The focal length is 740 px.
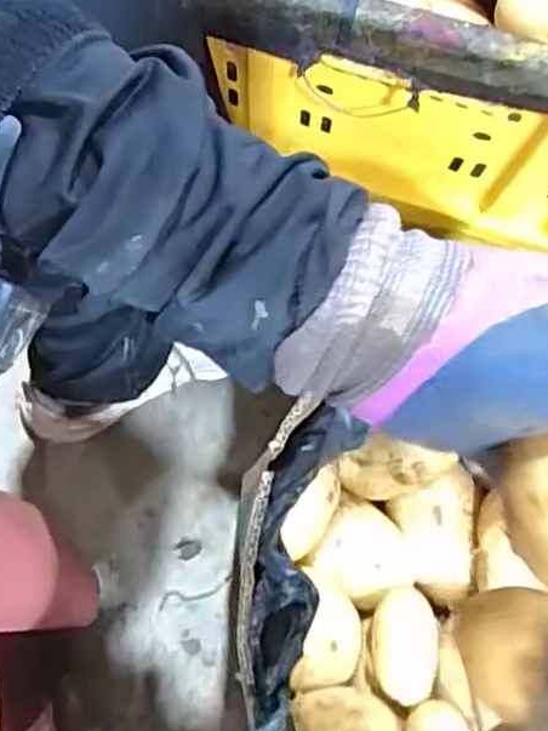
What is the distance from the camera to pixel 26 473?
750 mm

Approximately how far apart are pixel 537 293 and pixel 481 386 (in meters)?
0.030

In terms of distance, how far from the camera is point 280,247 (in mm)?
204

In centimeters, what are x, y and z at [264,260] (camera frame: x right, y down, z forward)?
(-0.3, -3.1, 20.5)

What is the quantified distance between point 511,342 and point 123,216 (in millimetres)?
112

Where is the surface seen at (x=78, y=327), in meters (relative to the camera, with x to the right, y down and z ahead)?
(-0.139, -0.030, 0.526)

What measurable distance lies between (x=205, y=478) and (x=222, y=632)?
0.424ft

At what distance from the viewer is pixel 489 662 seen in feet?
1.116

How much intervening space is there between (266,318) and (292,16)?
0.206 meters

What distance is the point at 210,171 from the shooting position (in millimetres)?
208

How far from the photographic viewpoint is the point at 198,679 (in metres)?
0.725

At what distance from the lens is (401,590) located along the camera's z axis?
0.628 m

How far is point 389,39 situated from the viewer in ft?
1.112

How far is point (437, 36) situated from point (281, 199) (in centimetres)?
18.5

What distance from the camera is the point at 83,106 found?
200mm

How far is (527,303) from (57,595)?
19.52 inches

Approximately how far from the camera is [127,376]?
1.983 feet

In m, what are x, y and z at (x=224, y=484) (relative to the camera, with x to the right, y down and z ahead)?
(-0.047, 0.103, 0.739)
